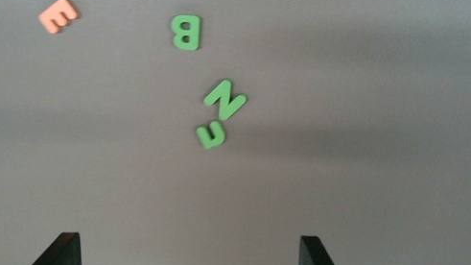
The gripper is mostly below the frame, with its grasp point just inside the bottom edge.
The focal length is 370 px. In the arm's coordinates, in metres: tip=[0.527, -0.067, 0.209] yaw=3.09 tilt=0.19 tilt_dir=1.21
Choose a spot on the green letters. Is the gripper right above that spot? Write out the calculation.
Green letters: pixel (223, 99)
Where the gripper would land: (215, 119)
Gap right in the picture ≈ 0.007 m
Gap up in the picture ≈ 0.021 m
Picture right, in the arm's axes = (cos(yaw), sin(yaw)) = (cos(3.09), sin(3.09)) = (-0.999, 0.052)
Picture up, in the arm's axes = (-sin(yaw), cos(yaw)) = (-0.052, -0.999)
Move = gap right × picture right + gap up × picture up = 0.007 × (-0.999, 0.052) + 0.021 × (-0.052, -0.999) = (-0.008, -0.021) m
Goal = tip + move = (0.527, -0.067) + (-0.008, -0.021) = (0.519, -0.088) m
Distance to move = √((-0.008)² + (-0.021)²) = 0.022 m
Lined up (within 0.02 m)? 0.022 ≥ 0.02, so no
